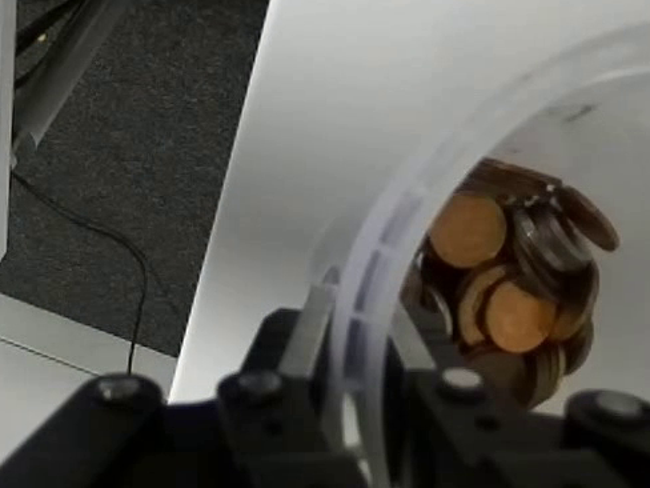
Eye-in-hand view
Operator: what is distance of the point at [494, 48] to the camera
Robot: 35.3 centimetres
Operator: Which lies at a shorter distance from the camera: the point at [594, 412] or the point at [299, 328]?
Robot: the point at [594, 412]
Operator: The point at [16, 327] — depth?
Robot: 209.5 centimetres
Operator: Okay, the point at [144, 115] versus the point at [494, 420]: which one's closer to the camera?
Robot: the point at [494, 420]
